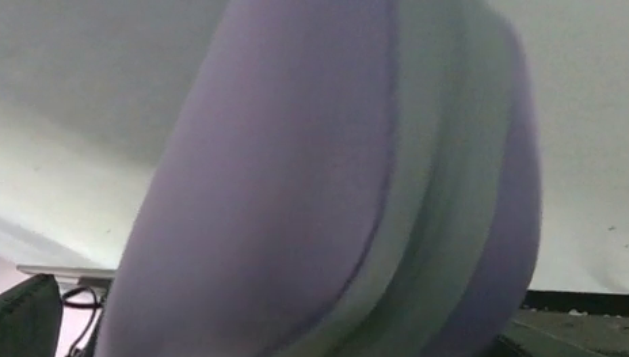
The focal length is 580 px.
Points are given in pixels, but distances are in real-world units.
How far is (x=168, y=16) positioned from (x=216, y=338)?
0.273 feet

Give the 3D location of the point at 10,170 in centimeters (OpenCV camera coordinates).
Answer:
(-17.4, -0.5, 31.2)

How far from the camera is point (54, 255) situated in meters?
0.558

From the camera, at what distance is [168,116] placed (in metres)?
0.189

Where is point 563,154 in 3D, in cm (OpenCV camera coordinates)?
(5.7, -0.5, 14.6)

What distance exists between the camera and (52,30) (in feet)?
0.527

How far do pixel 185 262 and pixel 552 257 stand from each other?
0.473ft

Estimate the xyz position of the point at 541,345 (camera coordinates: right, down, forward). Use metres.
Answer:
(0.037, 0.027, 0.099)

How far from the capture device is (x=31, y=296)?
11.8cm

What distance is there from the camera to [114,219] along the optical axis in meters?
0.341

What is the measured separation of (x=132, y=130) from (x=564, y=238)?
0.484 ft

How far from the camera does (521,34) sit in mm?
115

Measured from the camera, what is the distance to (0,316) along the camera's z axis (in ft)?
0.334

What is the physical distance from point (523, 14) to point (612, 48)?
0.66 inches

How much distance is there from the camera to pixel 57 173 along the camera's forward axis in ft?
0.953

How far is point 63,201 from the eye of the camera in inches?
13.35

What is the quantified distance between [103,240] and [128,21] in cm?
29.6
